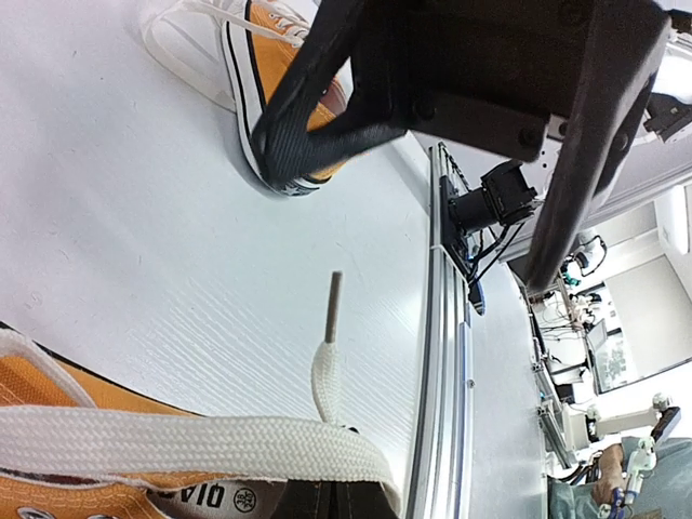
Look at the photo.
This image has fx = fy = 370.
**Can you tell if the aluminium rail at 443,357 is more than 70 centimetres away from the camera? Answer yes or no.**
no

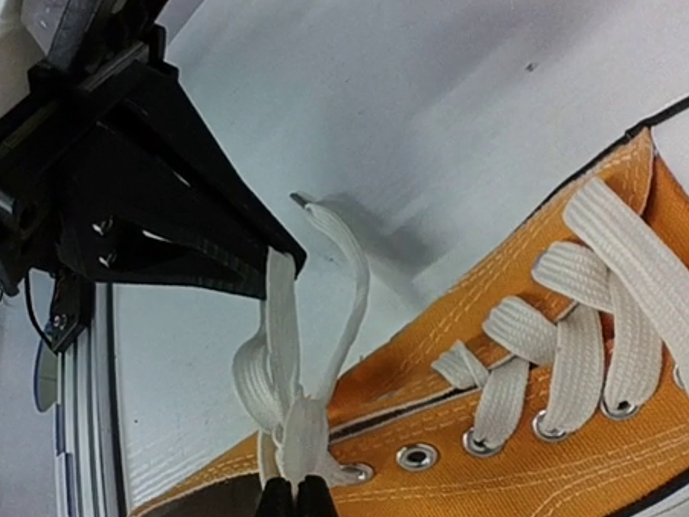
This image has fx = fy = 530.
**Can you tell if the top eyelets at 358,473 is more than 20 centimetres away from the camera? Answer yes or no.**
no

